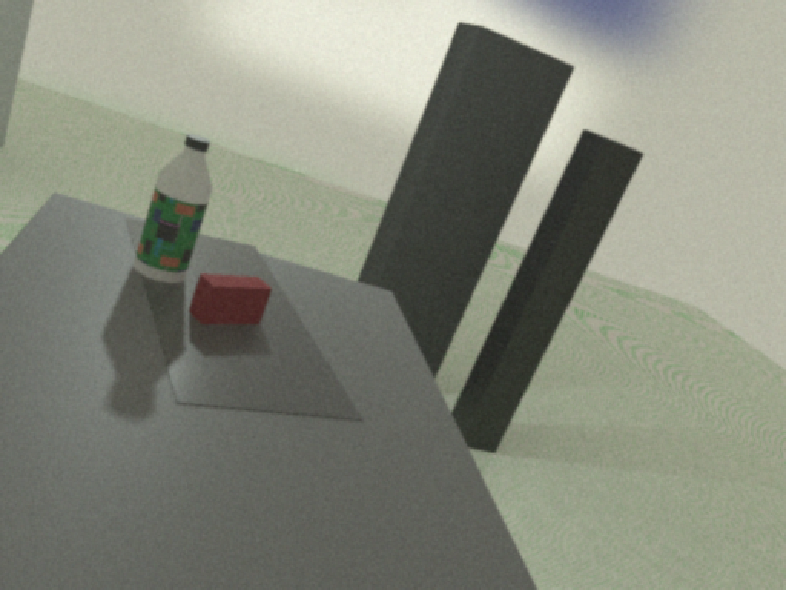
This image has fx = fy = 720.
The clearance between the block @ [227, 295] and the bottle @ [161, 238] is 76 mm.
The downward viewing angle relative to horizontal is 18°.
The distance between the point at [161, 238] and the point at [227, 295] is 126 mm.
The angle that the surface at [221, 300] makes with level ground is 90°.
